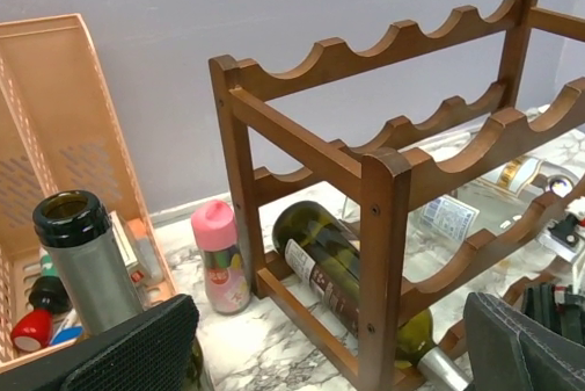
<question>Report fingertip-to-wine rack at <390, 178> range.
A) 8.9 cm
B) 14.9 cm</question>
<answer>B</answer>
<question>Left/right offset of the small pink-capped bottle at <213, 221> with respect to the end effector?
A) left 12.5 cm
B) right 12.5 cm</question>
<answer>A</answer>
<question>Please say distance from gripper finger tip until the wine bottle at <313, 238>.
A) 38.8 cm
B) 20.1 cm</question>
<answer>A</answer>
<question>How far is the black cap at <71, 217> from the end of the gripper fingers?
A) 12.8 cm
B) 44.8 cm
C) 29.5 cm
D) 19.4 cm</question>
<answer>A</answer>
<question>Question for the scene: gripper goes 20 cm ahead in its facing direction — is the small pink-capped bottle at <213, 221> still beyond it?
A) No
B) Yes</question>
<answer>B</answer>
